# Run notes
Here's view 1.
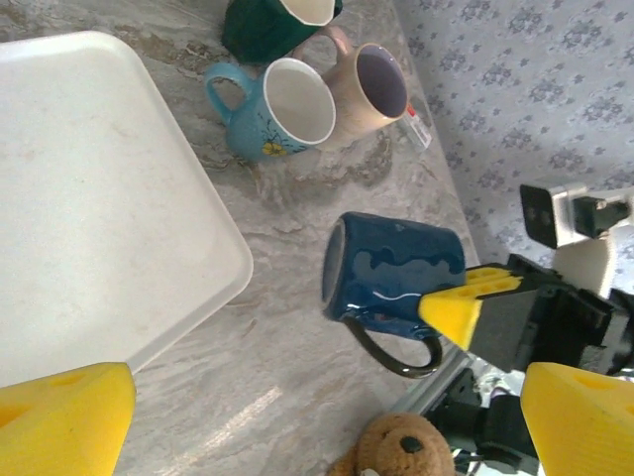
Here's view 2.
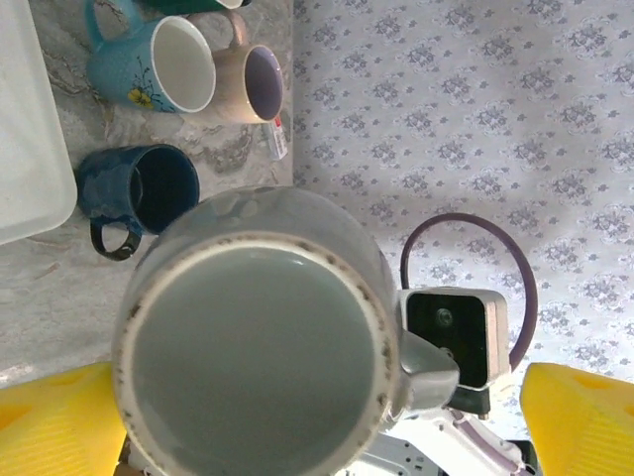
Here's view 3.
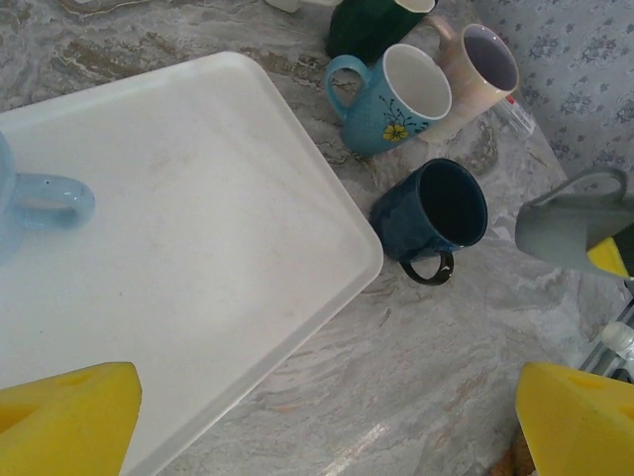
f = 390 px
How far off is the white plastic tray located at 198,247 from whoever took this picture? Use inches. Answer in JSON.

{"answer_in": 12.8}

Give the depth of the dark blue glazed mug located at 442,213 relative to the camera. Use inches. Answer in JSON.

{"answer_in": 16.5}

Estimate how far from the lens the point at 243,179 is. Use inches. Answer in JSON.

{"answer_in": 14.3}

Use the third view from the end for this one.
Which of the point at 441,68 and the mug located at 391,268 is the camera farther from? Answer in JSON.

{"answer": "point at 441,68"}

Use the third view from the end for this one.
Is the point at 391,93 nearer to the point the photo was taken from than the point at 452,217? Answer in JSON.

{"answer": true}

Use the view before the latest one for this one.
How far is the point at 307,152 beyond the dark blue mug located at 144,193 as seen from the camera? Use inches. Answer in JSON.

{"answer_in": 16.1}

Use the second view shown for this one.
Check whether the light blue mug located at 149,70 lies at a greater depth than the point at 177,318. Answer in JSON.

{"answer": true}

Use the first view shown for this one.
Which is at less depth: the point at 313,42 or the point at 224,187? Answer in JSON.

{"answer": "point at 224,187"}

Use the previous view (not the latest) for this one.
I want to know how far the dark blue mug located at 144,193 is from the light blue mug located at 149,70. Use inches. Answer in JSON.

{"answer_in": 5.7}

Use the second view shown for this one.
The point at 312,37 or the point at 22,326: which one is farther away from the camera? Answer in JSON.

{"answer": "point at 312,37"}

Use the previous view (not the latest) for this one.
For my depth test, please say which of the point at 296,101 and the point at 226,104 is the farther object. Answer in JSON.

{"answer": "point at 296,101"}

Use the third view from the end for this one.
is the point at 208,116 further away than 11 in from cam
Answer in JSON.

{"answer": true}

